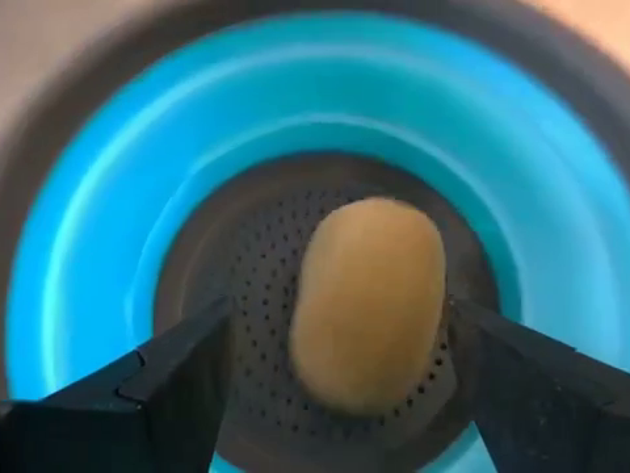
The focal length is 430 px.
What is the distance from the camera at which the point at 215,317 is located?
0.090m

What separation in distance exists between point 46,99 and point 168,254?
0.073 m

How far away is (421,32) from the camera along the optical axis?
152 millimetres

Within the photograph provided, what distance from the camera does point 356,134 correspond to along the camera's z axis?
18.5 centimetres

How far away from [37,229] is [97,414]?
96 millimetres

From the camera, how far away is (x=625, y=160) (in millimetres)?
127

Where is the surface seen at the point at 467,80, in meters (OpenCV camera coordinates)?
(0.055, -0.056, 0.154)

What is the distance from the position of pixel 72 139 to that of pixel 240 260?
0.079 metres

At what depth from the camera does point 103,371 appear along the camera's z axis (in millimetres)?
66

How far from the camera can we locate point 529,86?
143 millimetres

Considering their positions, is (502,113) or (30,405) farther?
(502,113)

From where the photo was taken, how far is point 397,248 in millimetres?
138

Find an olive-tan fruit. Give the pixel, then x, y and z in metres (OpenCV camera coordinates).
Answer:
(369, 302), at (0.018, 0.022, 0.139)

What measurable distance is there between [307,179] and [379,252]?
68mm

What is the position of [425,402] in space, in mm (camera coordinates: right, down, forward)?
(41, 61, 157)

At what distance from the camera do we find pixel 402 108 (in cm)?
17.1

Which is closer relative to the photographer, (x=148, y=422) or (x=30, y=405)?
(x=30, y=405)

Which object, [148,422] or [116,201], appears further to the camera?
[116,201]
